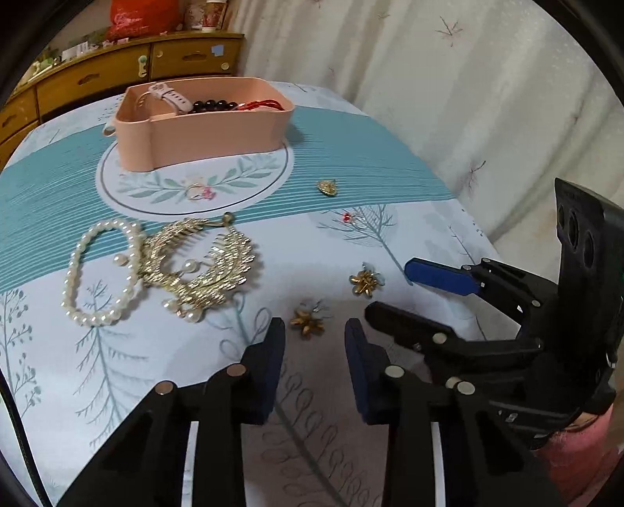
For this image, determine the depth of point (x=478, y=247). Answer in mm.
I'd say 258 mm.
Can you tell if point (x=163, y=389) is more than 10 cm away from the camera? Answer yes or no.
No
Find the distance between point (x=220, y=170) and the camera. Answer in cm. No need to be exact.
19 cm.
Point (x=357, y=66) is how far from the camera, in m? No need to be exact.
About 0.42 m.
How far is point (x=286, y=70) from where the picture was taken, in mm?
I'd estimate 549 mm.
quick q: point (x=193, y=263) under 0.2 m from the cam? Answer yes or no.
Yes
